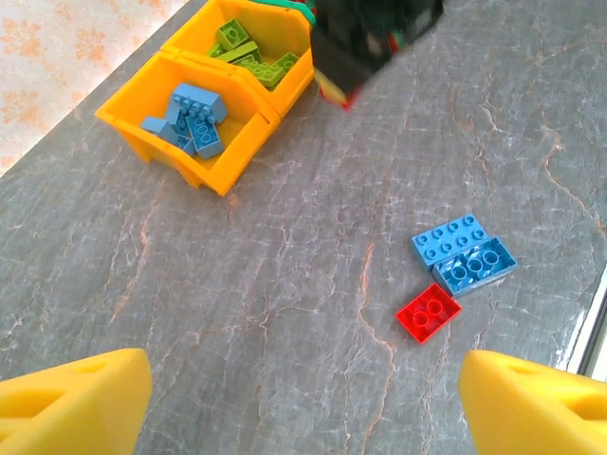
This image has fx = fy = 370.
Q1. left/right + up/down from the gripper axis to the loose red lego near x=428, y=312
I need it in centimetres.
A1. 10.8 right, then 13.4 down

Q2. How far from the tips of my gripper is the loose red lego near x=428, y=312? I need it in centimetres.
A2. 25.6

